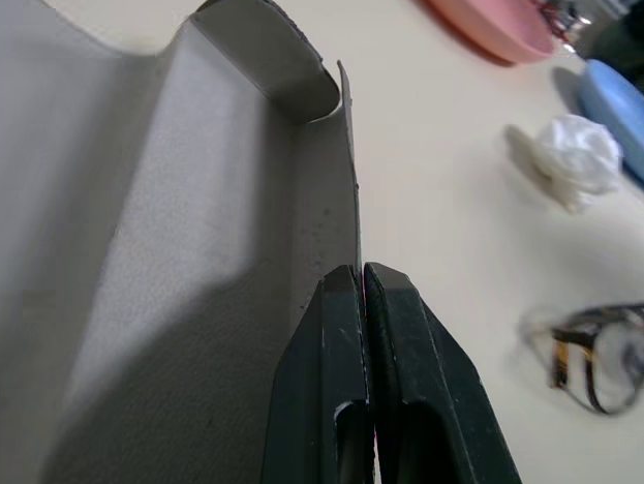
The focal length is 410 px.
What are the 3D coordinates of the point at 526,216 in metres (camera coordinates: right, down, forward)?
(0.120, -0.015, 0.238)

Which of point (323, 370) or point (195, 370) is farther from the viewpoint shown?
point (195, 370)

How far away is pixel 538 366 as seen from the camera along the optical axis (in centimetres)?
17.1

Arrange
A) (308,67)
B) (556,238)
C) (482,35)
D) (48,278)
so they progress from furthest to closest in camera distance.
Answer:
1. (482,35)
2. (556,238)
3. (308,67)
4. (48,278)

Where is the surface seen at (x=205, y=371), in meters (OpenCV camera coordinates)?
(-0.026, 0.029, 0.090)

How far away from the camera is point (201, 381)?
8.8cm

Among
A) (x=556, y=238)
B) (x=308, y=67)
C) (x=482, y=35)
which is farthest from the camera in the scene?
(x=482, y=35)

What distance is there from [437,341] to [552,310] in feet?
0.530

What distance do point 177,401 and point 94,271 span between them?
0.033 metres

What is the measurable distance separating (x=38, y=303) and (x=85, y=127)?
0.054 metres

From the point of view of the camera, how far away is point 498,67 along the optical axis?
349mm

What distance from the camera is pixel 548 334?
0.612 ft

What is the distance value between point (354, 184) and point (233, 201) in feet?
0.130

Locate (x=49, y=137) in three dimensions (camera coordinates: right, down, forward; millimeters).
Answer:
(-72, -28, 106)

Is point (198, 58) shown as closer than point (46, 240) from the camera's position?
No

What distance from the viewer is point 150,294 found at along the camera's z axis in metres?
0.090

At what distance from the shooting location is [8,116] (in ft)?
0.341

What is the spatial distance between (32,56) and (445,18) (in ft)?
1.049

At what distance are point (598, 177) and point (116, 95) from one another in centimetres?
27.4

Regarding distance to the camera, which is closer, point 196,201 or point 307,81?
point 196,201

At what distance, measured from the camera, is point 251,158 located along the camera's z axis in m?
0.135

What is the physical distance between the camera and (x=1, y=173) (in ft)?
0.314

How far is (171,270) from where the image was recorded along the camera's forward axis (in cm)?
9.6
